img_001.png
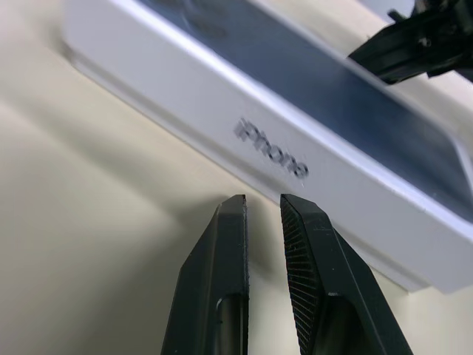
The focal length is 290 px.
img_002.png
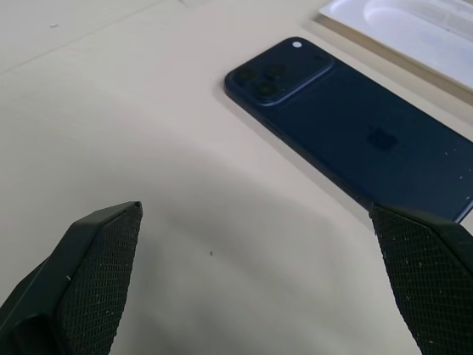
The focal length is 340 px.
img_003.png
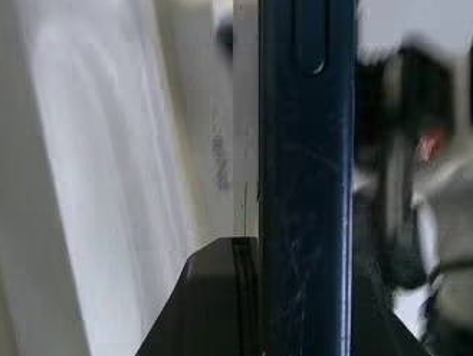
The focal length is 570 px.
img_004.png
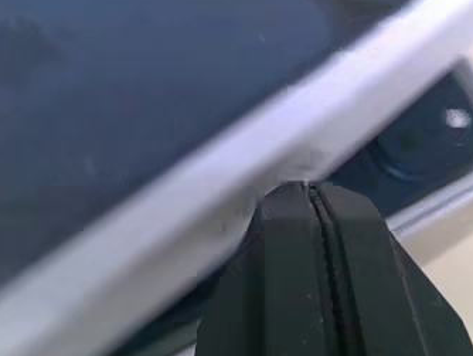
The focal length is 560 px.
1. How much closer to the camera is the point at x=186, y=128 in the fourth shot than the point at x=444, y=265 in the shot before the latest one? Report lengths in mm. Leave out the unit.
226
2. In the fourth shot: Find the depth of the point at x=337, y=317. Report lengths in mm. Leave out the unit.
64
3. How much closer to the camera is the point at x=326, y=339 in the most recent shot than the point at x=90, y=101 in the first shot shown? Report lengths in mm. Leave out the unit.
50
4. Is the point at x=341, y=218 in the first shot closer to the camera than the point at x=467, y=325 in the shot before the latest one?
yep
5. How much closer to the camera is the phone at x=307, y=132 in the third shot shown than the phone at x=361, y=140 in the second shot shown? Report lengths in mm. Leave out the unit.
123
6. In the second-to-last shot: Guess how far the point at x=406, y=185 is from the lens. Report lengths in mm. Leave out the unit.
220
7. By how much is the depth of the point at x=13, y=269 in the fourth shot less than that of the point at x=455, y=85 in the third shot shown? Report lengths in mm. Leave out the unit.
149
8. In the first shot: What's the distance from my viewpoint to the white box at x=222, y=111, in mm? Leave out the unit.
96
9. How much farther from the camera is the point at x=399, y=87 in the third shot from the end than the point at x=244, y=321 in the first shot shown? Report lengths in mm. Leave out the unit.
159
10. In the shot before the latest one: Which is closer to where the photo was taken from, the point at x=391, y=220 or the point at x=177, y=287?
point at x=177, y=287
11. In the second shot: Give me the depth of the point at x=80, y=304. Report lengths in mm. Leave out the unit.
62
